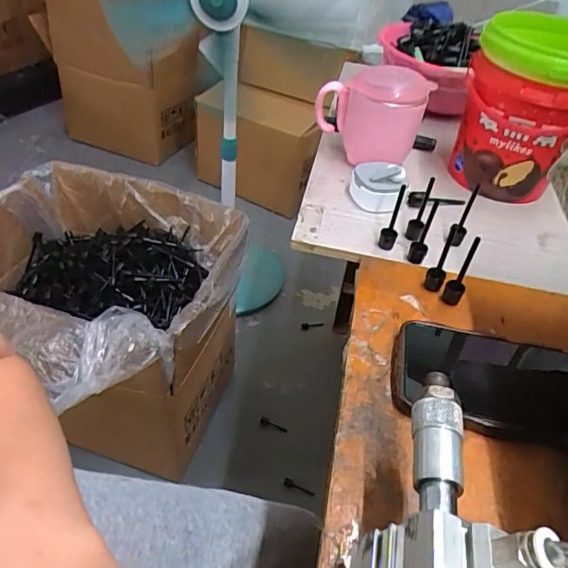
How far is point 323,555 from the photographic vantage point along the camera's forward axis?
254 mm

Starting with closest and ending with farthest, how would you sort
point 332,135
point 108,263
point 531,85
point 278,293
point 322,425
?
point 531,85 → point 332,135 → point 108,263 → point 322,425 → point 278,293

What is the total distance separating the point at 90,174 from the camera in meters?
0.975

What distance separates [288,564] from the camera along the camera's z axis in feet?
1.373

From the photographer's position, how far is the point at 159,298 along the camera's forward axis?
0.892 meters

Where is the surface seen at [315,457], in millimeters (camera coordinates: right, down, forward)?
(66, 360, 1027)

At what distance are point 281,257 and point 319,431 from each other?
578 millimetres

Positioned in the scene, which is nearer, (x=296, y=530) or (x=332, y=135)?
(x=296, y=530)

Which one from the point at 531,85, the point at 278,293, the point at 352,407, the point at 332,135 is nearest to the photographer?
the point at 352,407

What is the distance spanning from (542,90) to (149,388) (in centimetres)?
66.7

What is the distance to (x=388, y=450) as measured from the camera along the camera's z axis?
299 millimetres

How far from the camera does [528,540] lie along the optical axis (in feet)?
0.540

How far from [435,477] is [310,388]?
3.158 feet

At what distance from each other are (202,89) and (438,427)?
168.0cm

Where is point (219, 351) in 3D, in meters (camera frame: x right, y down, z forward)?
(-0.126, 0.131, 0.958)

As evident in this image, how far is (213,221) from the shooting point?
3.041 feet

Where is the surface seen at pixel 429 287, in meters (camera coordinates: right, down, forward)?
(0.120, 0.003, 0.409)

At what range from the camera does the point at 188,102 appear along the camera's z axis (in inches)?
68.82

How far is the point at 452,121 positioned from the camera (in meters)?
0.657

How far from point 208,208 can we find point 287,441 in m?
0.524

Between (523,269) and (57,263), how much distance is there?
79.8cm

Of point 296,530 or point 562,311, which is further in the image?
point 296,530

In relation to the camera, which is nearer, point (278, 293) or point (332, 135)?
point (332, 135)
